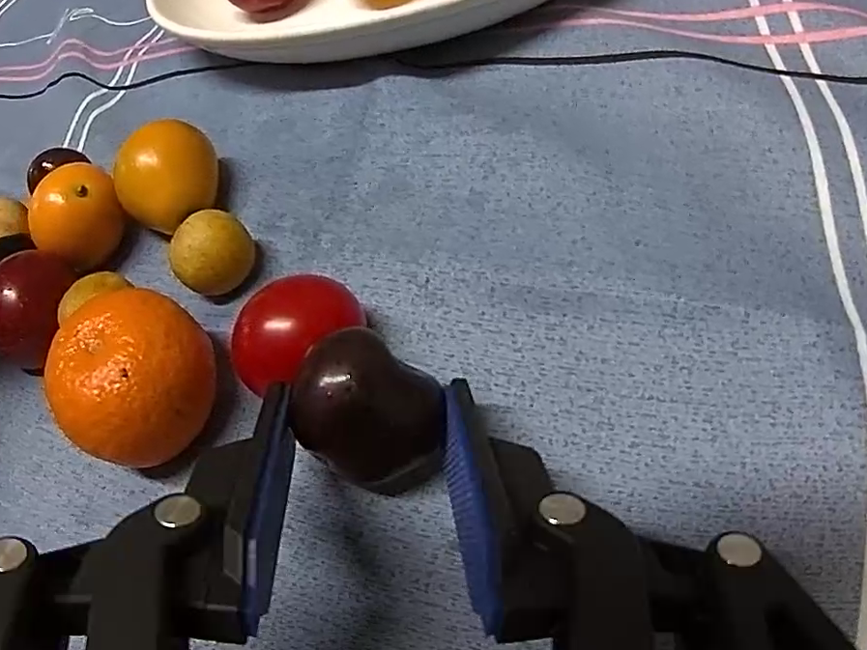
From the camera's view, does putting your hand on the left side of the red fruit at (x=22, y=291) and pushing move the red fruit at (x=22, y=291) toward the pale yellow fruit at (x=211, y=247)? yes
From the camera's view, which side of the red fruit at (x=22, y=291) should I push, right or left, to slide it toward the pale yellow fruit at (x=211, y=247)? left
